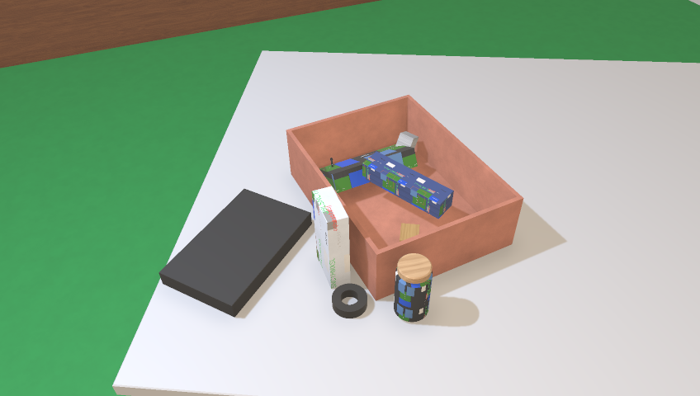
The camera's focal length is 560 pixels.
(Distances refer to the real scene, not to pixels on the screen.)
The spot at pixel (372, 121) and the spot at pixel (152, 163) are 1.681 m apart.
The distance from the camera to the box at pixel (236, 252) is 1.042 m.
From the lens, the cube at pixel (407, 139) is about 1.236 m away.
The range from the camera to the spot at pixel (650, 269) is 1.036 m.
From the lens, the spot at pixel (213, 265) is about 1.019 m away.
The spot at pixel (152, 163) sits 2.636 m from the camera.
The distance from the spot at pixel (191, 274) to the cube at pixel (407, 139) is 0.540 m.
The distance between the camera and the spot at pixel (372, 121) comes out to 1.268 m.
